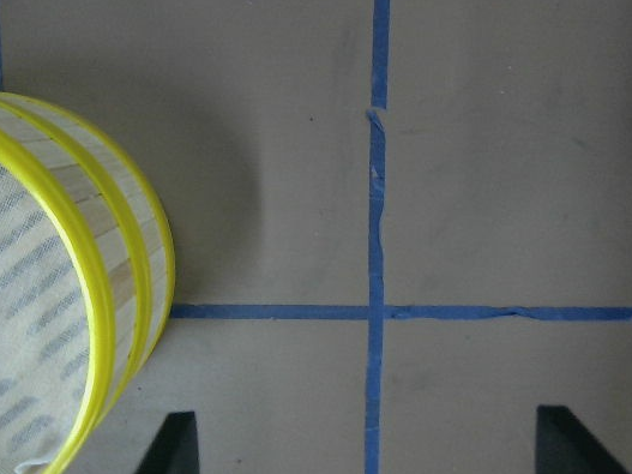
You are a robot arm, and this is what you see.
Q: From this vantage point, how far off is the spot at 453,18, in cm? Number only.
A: 34.2
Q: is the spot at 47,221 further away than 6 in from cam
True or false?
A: True.
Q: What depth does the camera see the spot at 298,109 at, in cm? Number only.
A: 35.3
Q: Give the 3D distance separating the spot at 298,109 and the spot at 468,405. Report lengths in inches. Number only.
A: 9.2
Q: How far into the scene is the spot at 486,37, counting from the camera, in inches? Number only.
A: 13.5
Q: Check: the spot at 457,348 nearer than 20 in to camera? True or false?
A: True.
